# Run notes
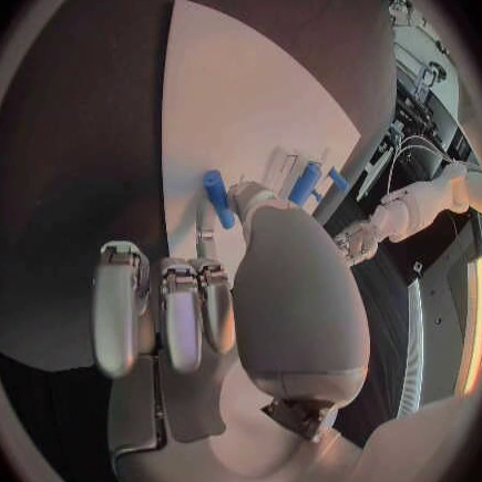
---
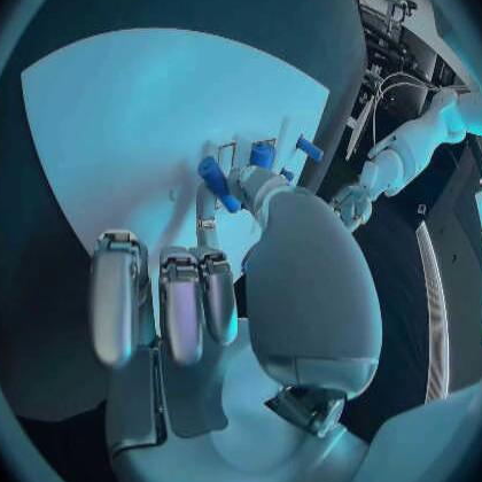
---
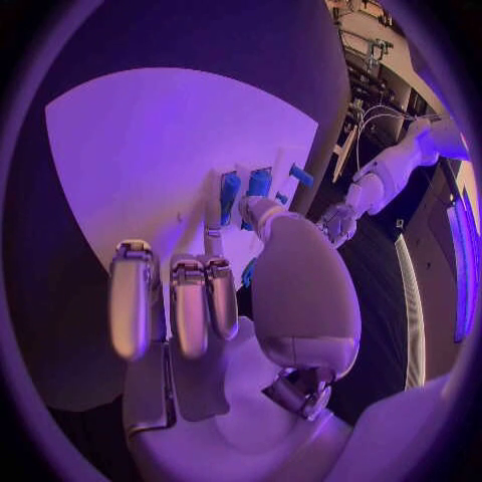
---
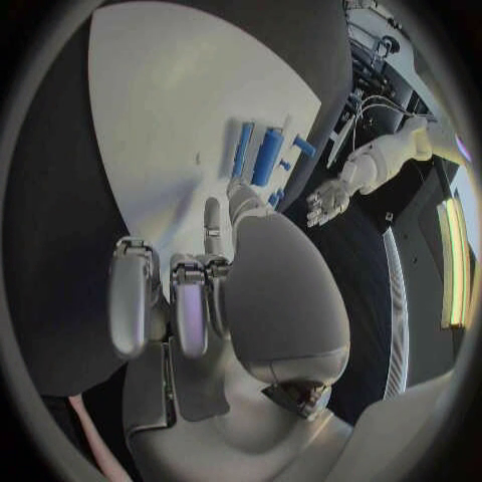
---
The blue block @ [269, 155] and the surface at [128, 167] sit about 14.5 cm from each other.
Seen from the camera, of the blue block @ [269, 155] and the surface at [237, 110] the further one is the blue block @ [269, 155].
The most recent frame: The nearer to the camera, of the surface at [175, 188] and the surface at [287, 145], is the surface at [175, 188].
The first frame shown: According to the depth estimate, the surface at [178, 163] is 8.9 cm from the camera.
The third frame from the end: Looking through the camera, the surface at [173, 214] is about 13.0 cm away.
